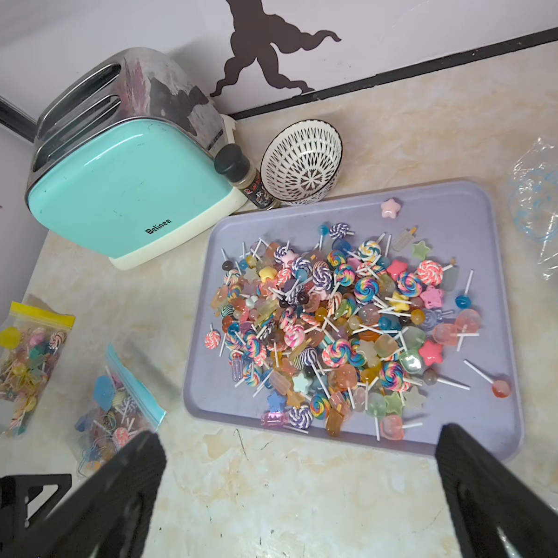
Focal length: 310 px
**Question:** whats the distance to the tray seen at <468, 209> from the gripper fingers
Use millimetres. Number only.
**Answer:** 357

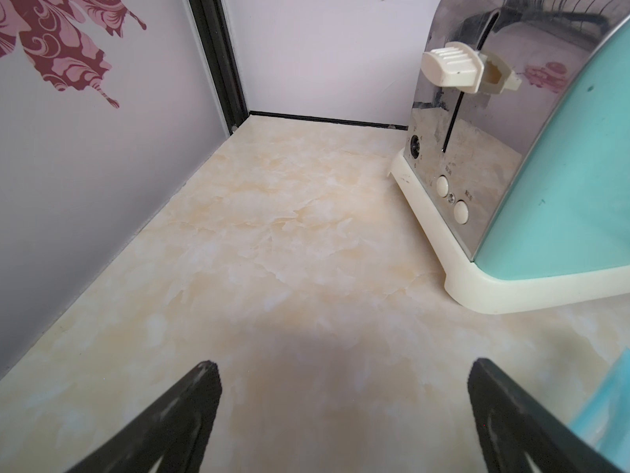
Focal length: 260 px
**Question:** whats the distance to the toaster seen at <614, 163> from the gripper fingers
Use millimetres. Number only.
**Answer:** 147

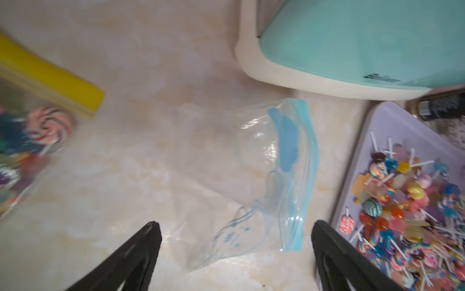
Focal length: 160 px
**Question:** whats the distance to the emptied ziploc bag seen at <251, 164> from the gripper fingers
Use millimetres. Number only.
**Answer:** 96

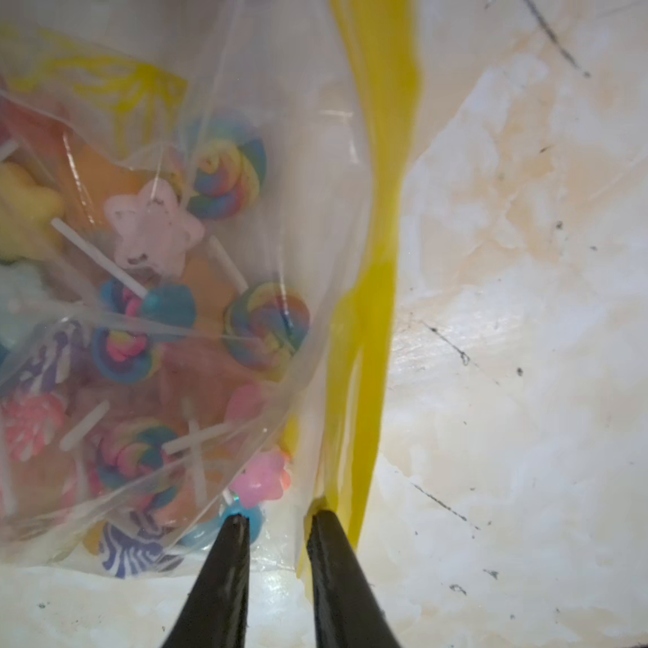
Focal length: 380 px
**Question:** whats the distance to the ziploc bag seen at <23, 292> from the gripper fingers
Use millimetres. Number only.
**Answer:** 89

